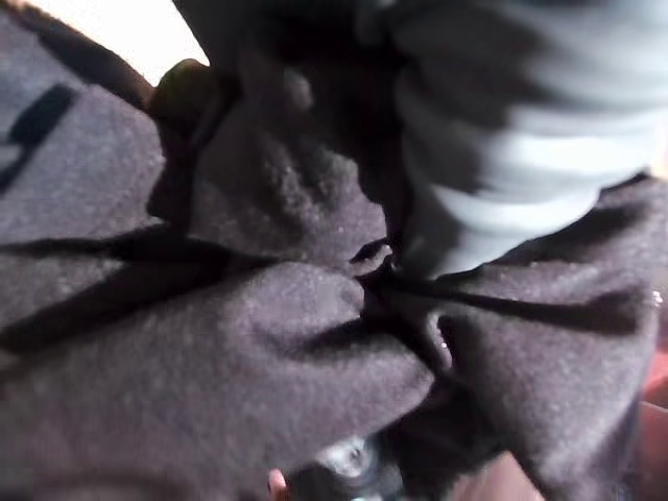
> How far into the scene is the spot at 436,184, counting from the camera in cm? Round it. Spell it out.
six centimetres
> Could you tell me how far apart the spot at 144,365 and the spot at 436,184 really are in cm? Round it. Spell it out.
seven centimetres
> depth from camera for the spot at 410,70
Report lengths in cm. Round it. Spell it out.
six centimetres
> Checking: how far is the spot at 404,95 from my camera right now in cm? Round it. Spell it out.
six centimetres
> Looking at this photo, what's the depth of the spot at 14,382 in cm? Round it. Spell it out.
seven centimetres
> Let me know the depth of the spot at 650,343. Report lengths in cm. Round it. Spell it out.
seven centimetres
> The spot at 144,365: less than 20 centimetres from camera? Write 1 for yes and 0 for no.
1
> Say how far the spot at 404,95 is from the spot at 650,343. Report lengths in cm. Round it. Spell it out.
seven centimetres
